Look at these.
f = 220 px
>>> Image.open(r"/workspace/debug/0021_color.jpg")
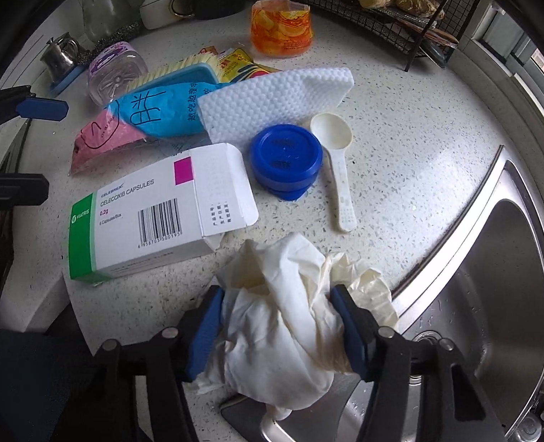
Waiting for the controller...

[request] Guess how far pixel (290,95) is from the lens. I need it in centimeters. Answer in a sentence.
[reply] Pixel (290,95) sits 13.3 centimetres from the camera.
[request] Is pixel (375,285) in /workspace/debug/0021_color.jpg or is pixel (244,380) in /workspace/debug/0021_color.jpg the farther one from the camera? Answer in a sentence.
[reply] Between pixel (244,380) in /workspace/debug/0021_color.jpg and pixel (375,285) in /workspace/debug/0021_color.jpg, the one that lies farther from the camera is pixel (375,285) in /workspace/debug/0021_color.jpg.
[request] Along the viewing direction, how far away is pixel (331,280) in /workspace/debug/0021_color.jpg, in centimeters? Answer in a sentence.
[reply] Seen from the camera, pixel (331,280) in /workspace/debug/0021_color.jpg lies at a depth of 10.9 centimetres.
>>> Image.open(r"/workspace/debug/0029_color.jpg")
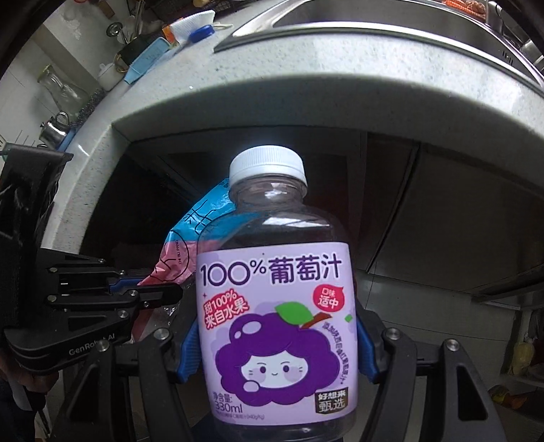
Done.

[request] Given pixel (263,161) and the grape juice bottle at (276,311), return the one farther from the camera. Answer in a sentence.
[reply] For pixel (263,161) versus the grape juice bottle at (276,311), the deeper object is pixel (263,161).
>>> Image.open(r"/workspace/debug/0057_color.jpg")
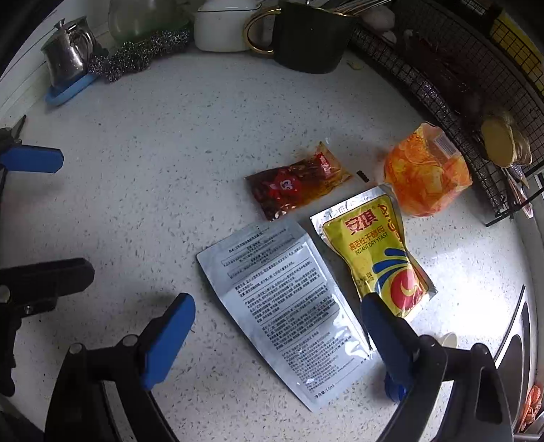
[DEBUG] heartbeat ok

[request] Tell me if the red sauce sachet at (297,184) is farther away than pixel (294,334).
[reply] yes
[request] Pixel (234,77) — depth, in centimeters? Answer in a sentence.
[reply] Pixel (234,77) has a depth from the camera of 19.0 centimetres.
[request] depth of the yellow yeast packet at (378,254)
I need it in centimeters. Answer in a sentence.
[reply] From where the picture was taken, the yellow yeast packet at (378,254) is about 12.6 centimetres away.
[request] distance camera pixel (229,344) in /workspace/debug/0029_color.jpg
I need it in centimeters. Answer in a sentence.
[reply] The distance from the camera to pixel (229,344) in /workspace/debug/0029_color.jpg is 6.4 centimetres.
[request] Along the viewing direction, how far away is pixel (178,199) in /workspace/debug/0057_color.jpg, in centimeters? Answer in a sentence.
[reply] The estimated depth of pixel (178,199) in /workspace/debug/0057_color.jpg from the camera is 13.9 centimetres.
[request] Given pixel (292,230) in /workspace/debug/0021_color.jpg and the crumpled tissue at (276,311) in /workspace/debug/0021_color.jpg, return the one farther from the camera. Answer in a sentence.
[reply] Checking pixel (292,230) in /workspace/debug/0021_color.jpg against the crumpled tissue at (276,311) in /workspace/debug/0021_color.jpg, the farther from the camera turns out to be pixel (292,230) in /workspace/debug/0021_color.jpg.
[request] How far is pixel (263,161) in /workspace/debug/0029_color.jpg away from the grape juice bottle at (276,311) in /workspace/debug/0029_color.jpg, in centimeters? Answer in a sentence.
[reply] The actual distance between pixel (263,161) in /workspace/debug/0029_color.jpg and the grape juice bottle at (276,311) in /workspace/debug/0029_color.jpg is close to 6.0 centimetres.
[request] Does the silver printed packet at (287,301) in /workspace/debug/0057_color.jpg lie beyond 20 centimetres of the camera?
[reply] no
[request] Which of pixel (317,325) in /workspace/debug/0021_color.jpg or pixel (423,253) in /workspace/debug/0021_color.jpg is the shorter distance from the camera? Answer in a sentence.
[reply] Looking at pixel (317,325) in /workspace/debug/0021_color.jpg and pixel (423,253) in /workspace/debug/0021_color.jpg, what sits nearer the lens is pixel (317,325) in /workspace/debug/0021_color.jpg.
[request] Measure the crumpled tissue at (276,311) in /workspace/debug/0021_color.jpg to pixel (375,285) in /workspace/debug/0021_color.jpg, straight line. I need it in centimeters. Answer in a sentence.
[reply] Measured in 3D, the distance from the crumpled tissue at (276,311) in /workspace/debug/0021_color.jpg to pixel (375,285) in /workspace/debug/0021_color.jpg is 5.9 centimetres.
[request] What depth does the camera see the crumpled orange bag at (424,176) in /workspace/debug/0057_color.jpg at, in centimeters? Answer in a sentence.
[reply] The camera's distance to the crumpled orange bag at (424,176) in /workspace/debug/0057_color.jpg comes out to 11.1 centimetres.
